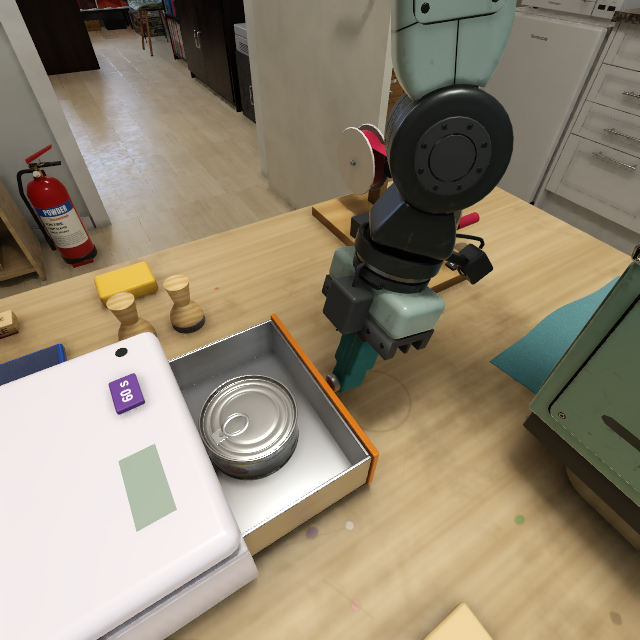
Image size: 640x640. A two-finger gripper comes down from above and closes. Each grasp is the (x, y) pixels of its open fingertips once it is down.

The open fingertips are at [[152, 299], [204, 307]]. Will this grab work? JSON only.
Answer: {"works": true}

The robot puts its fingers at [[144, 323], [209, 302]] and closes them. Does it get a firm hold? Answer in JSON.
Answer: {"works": false, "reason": "slips"}

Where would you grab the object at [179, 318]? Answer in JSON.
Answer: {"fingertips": [[160, 307], [203, 294]]}

